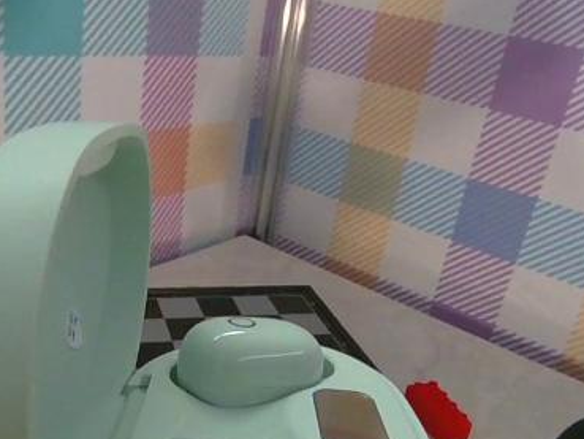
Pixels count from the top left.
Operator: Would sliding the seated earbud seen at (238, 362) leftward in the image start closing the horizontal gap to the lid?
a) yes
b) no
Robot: a
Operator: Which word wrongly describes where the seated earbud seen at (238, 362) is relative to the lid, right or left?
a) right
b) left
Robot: b
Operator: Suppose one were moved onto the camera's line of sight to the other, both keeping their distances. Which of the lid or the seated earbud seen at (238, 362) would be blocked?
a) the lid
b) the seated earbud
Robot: b
